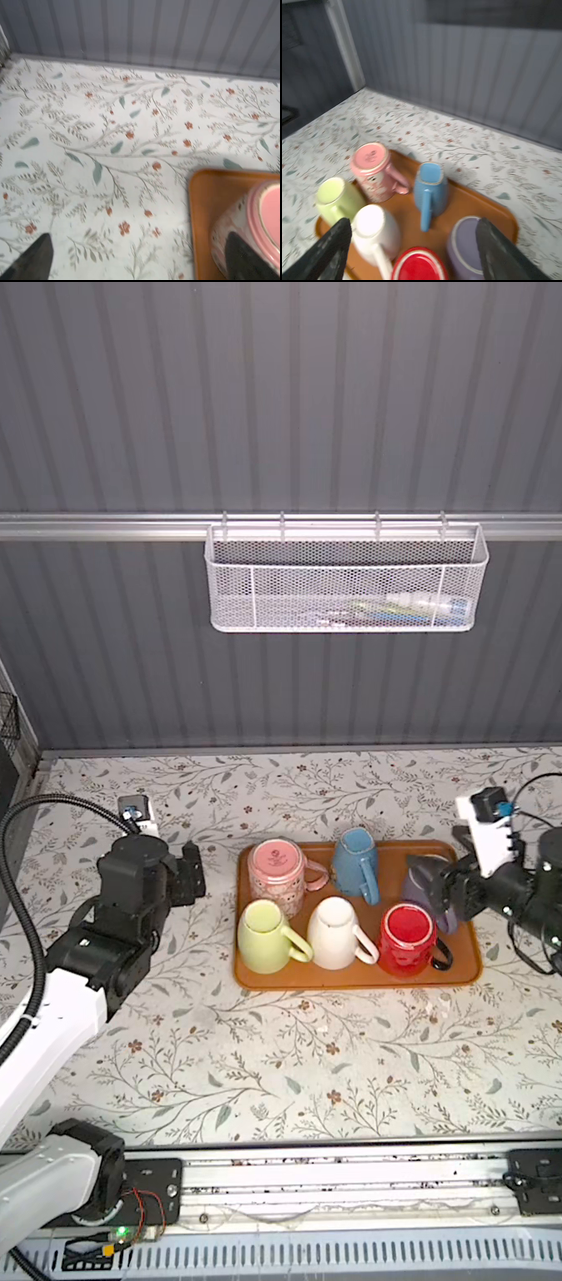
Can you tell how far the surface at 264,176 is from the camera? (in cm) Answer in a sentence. Seen from the camera, the surface at 264,176 lies at a depth of 35.2 centimeters.
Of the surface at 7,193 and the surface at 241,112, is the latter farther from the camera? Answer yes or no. yes
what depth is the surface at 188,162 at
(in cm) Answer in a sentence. The camera sees the surface at 188,162 at a depth of 36.8 centimeters.
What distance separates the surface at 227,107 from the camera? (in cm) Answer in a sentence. Looking through the camera, the surface at 227,107 is about 44.3 centimeters away.
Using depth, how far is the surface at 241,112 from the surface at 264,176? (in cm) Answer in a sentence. The vector from the surface at 241,112 to the surface at 264,176 has a length of 14.2 centimeters.
